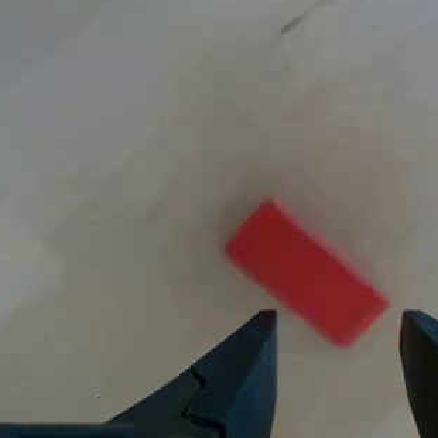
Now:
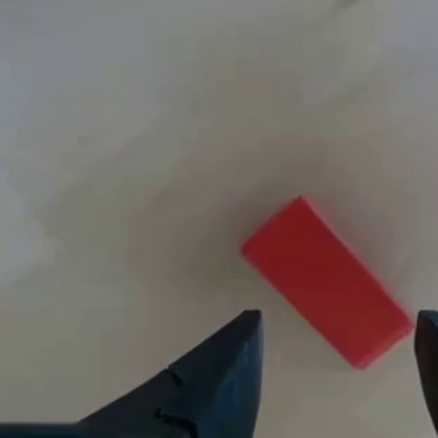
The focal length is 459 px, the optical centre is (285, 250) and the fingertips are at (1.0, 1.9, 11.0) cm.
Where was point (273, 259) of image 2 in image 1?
[253, 257]
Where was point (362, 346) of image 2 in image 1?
[342, 328]
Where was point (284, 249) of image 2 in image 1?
[262, 247]
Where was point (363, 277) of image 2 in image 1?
[335, 265]
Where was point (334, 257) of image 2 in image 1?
[303, 247]
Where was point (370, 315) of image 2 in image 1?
[347, 299]
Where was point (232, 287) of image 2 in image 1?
[219, 285]
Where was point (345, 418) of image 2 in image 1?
[334, 397]
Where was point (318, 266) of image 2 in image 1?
[290, 256]
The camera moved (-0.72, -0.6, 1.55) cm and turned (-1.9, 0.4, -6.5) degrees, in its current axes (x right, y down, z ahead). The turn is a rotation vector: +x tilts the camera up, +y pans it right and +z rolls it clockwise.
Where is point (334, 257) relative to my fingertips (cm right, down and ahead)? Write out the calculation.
Same point in image 1: (303, 247)
Lens distortion: small
Without the rotation = (303, 247) rotated by (1.9, -0.4, 6.5) degrees = (301, 234)
Parallax in x = 301 - 334 = -33 px
Pixels from centre = 301 - 285 = 16 px
Depth = (focal length · move right - pixels from centre · move ahead) / parallax = (459 · (-0.72) - 16 · 1.55) / (-33) = (-330.48 - 24.8) / (-33) = -355.28 / (-33) = 10.8 cm
Right of the camera = (x - centre x) · depth / focal length = (334 - 285) · 10.8 / 459 = 1.2 cm
Down from the camera = (y - centre y) · depth / focal length = (257 - 250) · 10.8 / 459 = 0.2 cm
Offset = (right, down, depth) - fingertips = (1.2, 0.2, 10.8) - (1.0, 1.9, 11.0) = (0.2, -1.7, -0.2) cm
Is that point where the fingertips would close? maybe
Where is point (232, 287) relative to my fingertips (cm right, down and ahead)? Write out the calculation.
Same point in image 1: (219, 285)
Lens distortion: small
Without the rotation = (219, 285) rotated by (1.9, -0.4, 6.5) degrees = (213, 262)
Parallax in y = 262 - 287 = -25 px
Pixels from centre = 262 - 250 = 12 px
Depth = (focal length · move down - pixels from centre · move ahead) / parallax = (459 · (-0.6) - 12 · 1.55) / (-25) = (-275.4 - 18.6) / (-25) = -294 / (-25) = 11.8 cm
Right of the camera = (x - centre x) · depth / focal length = (232 - 285) · 11.8 / 459 = -1.4 cm
Down from the camera = (y - centre y) · depth / focal length = (287 - 250) · 11.8 / 459 = 1.0 cm
Offset = (right, down, depth) - fingertips = (-1.4, 1.0, 11.8) - (1.0, 1.9, 11.0) = (-2.4, -0.9, 0.8) cm
Is that point where the fingertips would close? maybe
